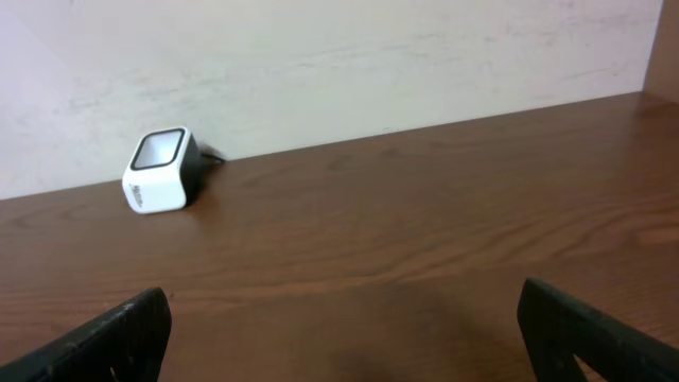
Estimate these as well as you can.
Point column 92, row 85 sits 55 centimetres from the camera.
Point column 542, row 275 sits 29 centimetres from the camera.
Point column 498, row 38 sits 53 centimetres from the camera.
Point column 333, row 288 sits 32 centimetres from the camera.
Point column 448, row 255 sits 33 centimetres from the camera.
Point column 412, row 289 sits 31 centimetres from the camera.
